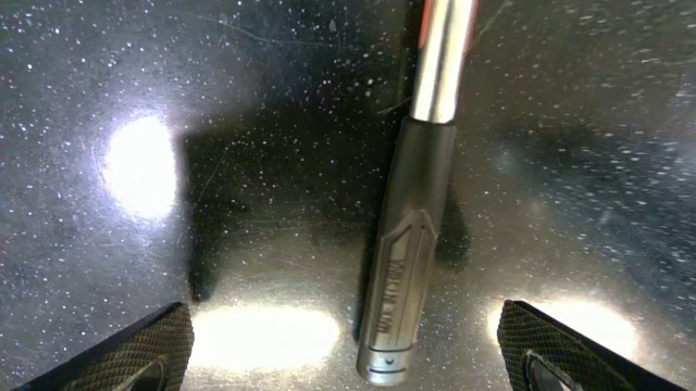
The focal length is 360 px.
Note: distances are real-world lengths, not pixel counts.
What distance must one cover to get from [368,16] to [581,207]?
0.271 ft

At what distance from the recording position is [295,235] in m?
0.10

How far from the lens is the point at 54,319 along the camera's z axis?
10.2cm

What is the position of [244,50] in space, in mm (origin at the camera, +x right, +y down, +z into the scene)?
(-23, -34, 81)

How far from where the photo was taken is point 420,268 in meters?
0.10

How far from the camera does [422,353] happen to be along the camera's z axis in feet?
0.40

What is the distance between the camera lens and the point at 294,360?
116 mm

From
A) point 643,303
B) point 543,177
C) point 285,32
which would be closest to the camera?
point 285,32

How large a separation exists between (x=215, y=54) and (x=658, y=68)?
11.1 centimetres

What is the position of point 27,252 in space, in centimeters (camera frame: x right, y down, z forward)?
(-8.4, 1.4, 9.4)

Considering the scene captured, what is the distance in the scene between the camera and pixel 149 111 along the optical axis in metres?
0.08

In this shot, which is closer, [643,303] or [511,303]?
[511,303]

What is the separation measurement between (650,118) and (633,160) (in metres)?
0.01

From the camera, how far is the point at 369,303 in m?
0.10

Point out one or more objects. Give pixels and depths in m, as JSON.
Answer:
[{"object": "dark grey handle", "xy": [402, 273], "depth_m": 0.097}]

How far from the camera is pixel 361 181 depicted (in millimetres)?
96

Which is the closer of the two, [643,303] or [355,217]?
[355,217]
